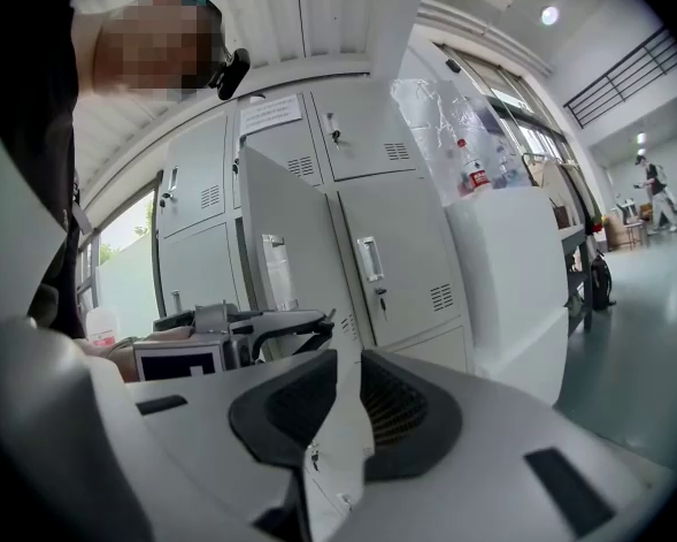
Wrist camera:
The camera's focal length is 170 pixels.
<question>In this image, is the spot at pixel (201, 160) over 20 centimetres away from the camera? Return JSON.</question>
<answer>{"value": true}</answer>
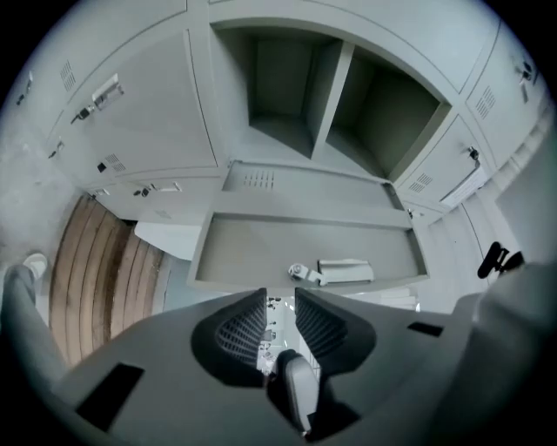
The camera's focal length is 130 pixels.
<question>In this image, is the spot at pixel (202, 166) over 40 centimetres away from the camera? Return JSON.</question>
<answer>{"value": false}</answer>
